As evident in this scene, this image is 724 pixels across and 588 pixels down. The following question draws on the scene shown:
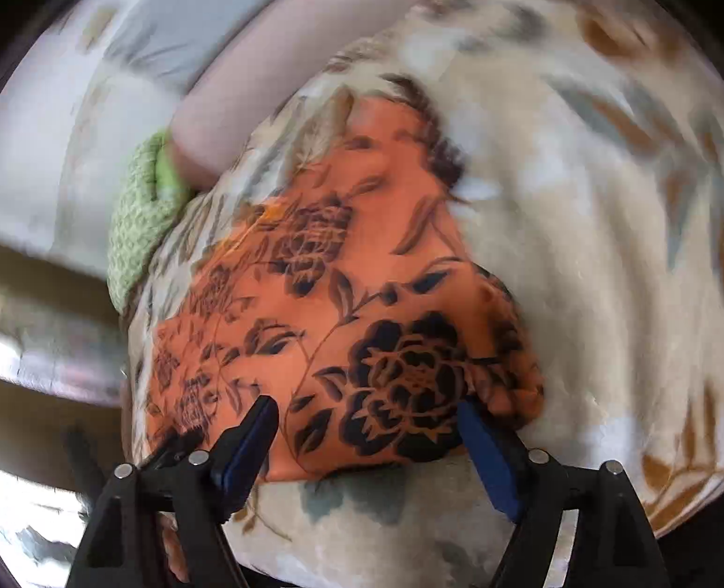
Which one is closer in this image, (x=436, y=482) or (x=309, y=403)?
(x=436, y=482)

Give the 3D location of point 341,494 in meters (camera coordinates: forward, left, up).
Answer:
(0.149, 0.013, -0.125)

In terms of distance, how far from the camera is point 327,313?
16.7cm

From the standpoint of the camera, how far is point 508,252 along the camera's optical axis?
14.1 cm

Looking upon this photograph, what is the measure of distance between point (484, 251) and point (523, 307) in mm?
40

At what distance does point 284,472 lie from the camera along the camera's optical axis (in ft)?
0.500

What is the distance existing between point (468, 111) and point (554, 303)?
0.170 meters

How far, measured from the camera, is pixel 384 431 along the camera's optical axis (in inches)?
4.84

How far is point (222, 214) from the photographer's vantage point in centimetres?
47.8

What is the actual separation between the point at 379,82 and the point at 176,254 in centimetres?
60.4

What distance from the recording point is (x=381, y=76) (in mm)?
299

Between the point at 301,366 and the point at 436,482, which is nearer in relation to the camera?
the point at 436,482

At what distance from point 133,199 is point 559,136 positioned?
84.9 cm

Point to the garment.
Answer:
(341, 290)

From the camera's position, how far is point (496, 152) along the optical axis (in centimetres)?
16.2

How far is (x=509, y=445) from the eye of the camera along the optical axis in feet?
0.236

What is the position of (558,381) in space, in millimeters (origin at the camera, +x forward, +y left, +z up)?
(103, -88, -37)

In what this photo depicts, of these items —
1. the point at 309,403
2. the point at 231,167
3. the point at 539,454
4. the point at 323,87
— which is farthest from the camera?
the point at 231,167
